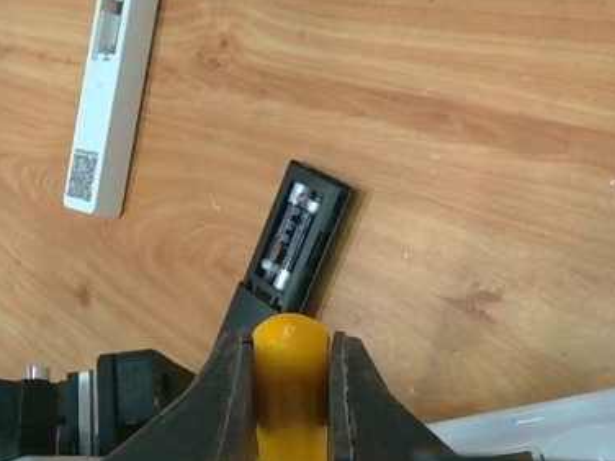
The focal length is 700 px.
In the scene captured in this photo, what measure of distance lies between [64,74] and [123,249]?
14.4 cm

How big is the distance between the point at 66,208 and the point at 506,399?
315 mm

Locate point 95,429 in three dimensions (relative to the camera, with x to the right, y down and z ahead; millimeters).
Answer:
(-59, 56, 192)

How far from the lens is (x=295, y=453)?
0.434ft

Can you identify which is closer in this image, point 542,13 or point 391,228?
point 542,13

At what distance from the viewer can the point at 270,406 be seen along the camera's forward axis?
12.9 cm

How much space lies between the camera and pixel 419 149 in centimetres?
28.5

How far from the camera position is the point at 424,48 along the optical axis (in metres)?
0.289

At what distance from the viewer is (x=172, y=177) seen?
0.384m

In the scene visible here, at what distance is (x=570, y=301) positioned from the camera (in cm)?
23.9

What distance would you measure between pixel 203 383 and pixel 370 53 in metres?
0.224

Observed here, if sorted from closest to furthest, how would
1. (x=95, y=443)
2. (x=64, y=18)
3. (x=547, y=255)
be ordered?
1. (x=95, y=443)
2. (x=547, y=255)
3. (x=64, y=18)

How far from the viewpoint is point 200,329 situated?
0.357m

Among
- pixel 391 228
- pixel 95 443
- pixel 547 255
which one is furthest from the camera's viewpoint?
pixel 391 228

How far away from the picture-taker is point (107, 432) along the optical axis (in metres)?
0.190

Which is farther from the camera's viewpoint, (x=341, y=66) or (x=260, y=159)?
(x=260, y=159)

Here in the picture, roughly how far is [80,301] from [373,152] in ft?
0.748

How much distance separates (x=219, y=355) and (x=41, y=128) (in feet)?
1.334

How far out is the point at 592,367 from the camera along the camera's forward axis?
232 mm

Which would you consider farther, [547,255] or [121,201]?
[121,201]

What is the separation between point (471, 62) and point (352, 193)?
0.230 ft

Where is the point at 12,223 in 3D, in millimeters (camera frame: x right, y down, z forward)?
(-212, -5, 498)

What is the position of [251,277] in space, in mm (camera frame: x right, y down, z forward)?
(-26, 22, 321)
